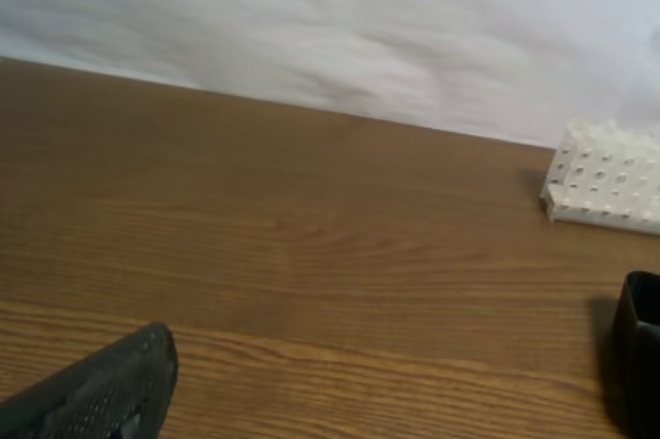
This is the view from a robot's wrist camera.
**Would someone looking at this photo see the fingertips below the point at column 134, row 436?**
no

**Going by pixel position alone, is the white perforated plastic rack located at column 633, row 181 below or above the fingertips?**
above

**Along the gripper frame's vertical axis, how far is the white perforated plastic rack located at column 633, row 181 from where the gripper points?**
13.3 centimetres down

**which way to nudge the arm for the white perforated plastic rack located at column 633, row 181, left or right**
right

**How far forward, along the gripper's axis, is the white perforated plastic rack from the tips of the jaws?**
35.8 centimetres

